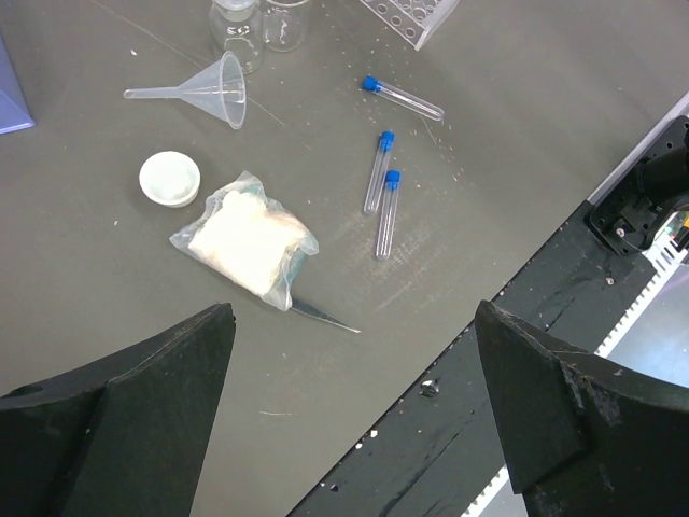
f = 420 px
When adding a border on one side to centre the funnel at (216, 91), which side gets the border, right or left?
left

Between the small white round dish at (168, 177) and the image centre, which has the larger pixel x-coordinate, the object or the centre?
the centre

